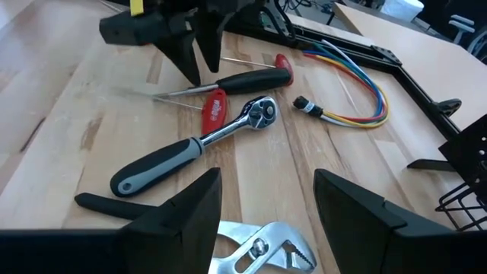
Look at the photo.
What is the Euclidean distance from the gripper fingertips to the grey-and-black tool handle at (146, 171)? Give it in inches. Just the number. 5
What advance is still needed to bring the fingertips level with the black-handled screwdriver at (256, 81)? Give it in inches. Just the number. 10
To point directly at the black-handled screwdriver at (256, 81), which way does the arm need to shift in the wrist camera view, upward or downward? up
